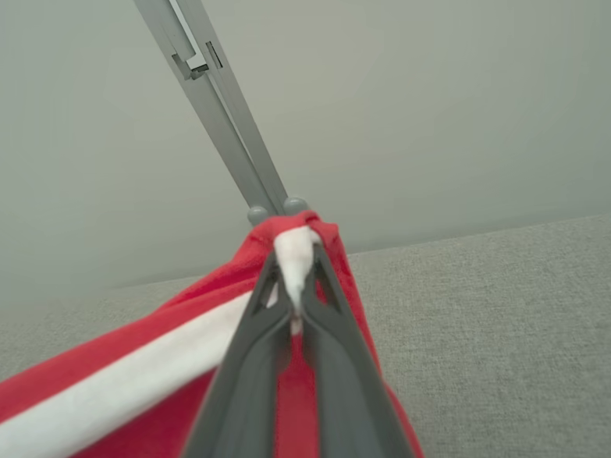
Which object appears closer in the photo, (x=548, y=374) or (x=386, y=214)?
(x=548, y=374)

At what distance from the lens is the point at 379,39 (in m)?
0.464

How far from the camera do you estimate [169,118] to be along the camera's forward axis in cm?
55.6

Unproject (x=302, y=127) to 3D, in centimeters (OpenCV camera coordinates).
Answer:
(-0.4, -14.3, 54.7)

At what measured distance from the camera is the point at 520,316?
23.3 cm

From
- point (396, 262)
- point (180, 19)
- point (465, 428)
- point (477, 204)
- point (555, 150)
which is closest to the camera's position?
point (465, 428)

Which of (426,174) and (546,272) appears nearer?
(546,272)

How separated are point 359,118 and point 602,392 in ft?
1.370

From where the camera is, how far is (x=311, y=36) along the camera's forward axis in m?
0.468

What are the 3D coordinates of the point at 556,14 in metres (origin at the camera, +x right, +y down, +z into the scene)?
(0.279, -0.239, 0.434)

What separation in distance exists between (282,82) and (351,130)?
0.116m

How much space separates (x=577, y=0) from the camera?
423 millimetres

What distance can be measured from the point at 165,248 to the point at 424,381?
2.009 feet

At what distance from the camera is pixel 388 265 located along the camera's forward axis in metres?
0.307

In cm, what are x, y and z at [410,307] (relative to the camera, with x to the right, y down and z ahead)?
(7.0, 5.2, 26.3)

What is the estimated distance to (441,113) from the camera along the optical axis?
0.517 metres

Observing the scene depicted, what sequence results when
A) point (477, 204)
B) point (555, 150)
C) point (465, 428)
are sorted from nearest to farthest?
point (465, 428)
point (555, 150)
point (477, 204)

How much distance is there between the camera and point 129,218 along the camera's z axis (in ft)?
2.242

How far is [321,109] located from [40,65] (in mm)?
400

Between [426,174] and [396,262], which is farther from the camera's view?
[426,174]

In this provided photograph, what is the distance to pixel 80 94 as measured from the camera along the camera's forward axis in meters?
0.538

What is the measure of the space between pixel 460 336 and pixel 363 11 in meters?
0.381

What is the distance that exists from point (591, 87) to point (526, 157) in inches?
4.29
